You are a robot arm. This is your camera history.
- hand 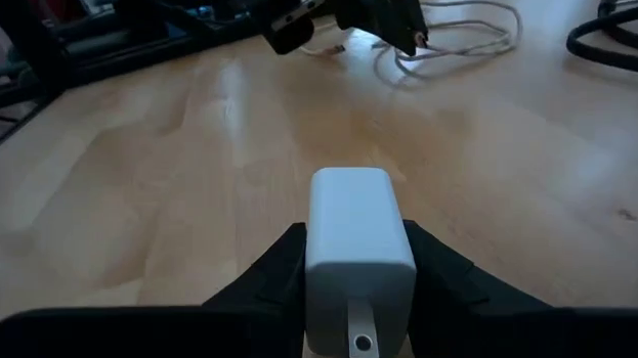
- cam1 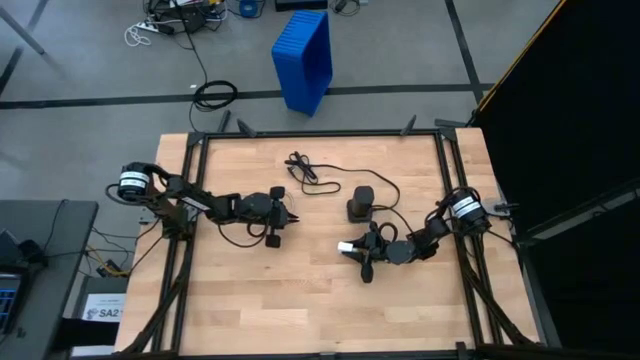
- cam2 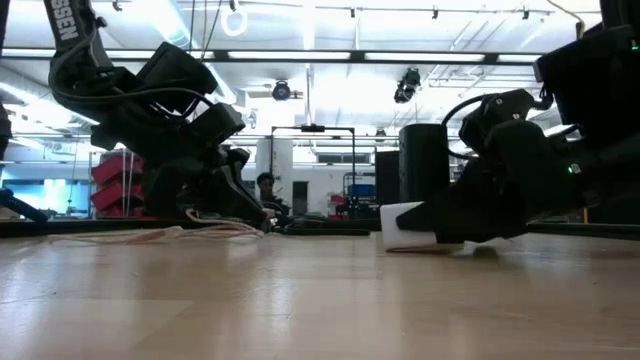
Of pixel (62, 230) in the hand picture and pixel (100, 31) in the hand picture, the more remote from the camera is pixel (100, 31) in the hand picture.
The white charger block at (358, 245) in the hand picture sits 7.0 centimetres from the camera.
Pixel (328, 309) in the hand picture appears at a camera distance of 7.2 centimetres.
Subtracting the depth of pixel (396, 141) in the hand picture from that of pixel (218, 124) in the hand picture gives 7.5 centimetres.
